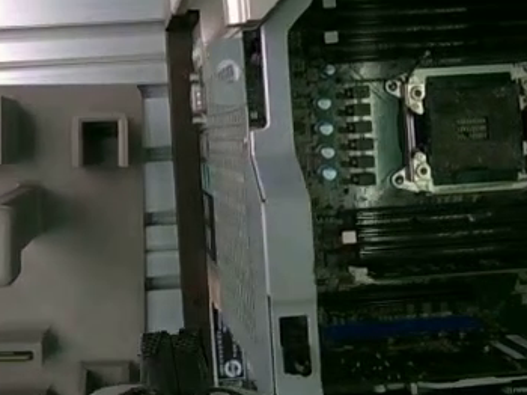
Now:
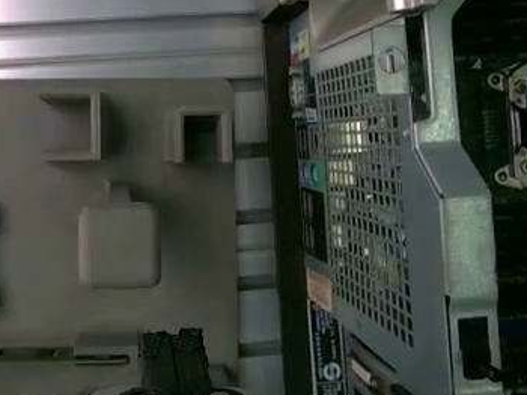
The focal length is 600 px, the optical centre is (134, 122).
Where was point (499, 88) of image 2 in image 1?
[396, 94]
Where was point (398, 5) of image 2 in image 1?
[232, 19]
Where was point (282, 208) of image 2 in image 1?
[183, 211]
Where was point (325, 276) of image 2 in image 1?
[216, 277]
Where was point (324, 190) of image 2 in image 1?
[213, 194]
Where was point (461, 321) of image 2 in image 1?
[282, 320]
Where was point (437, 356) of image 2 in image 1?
[266, 352]
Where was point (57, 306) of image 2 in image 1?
out of view
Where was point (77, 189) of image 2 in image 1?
out of view
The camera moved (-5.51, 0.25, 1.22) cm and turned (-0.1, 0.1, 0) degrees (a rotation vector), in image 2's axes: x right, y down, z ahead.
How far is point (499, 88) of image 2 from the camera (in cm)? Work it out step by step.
Same point in image 1: (396, 94)
Lens distortion: small
Corrected for the turn = (396, 94) rotated by (0.1, -0.1, 0) degrees = (395, 93)
Parallax in x = 395 - 499 = -104 px
Pixels from centre = 395 - 134 = 261 px
Depth = (focal length × move right - pixels from centre × move ahead) / parallax = (600 × (-5.51) - 261 × 1.22) / (-104) = (-3306 - 318.42) / (-104) = -3624.42 / (-104) = 34.9 cm
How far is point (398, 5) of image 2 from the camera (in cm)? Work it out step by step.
Same point in image 1: (232, 19)
Lens distortion: small
Corrected for the turn = (232, 19) rotated by (0.1, -0.1, 0) degrees = (231, 18)
Parallax in x = 231 - 398 = -167 px
Pixels from centre = 231 - 134 = 97 px
Depth = (focal length × move right - pixels from centre × move ahead) / parallax = (600 × (-5.51) - 97 × 1.22) / (-167) = (-3306 - 118.34) / (-167) = -3424.34 / (-167) = 20.5 cm
